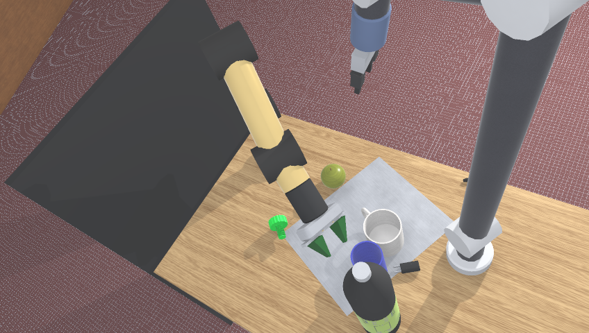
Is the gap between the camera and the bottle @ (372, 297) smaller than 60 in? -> Yep.
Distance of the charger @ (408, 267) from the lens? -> 39.9 in.
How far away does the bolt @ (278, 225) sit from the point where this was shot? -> 44.9 in.
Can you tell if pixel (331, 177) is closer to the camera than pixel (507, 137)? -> Nope.
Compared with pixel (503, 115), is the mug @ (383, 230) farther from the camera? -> Yep.
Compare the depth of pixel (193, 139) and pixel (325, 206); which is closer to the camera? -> Pixel (325, 206).
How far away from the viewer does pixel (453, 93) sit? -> 81.5 in.
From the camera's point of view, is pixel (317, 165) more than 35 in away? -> Yep.
